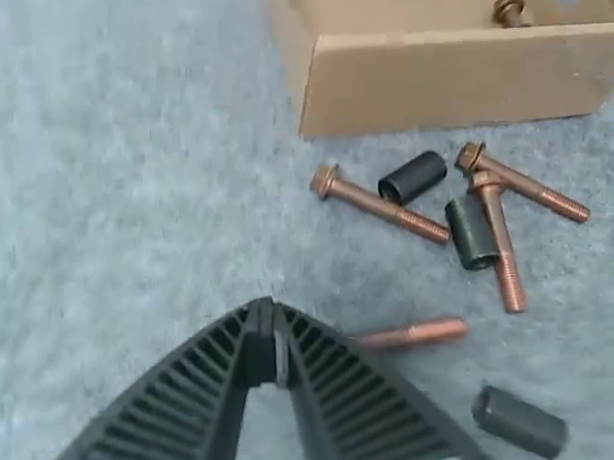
**Question:** Which one is closer to the lens, point (x=169, y=139) or the loose sleeve located at (x=521, y=420), in this image?
**Answer:** the loose sleeve located at (x=521, y=420)

**Question:** Quick one: depth of the copper bolt located at (x=411, y=333)?
**Answer:** 24.2 cm

**Question:** which is deeper point (x=507, y=408) or point (x=47, y=102)
**Answer:** point (x=47, y=102)

**Question:** What's farther from the viewpoint: point (x=548, y=434) or point (x=343, y=271)?
**Answer:** point (x=343, y=271)

**Question:** What depth does the camera see point (x=347, y=93) at?
**Answer:** 27.4 cm

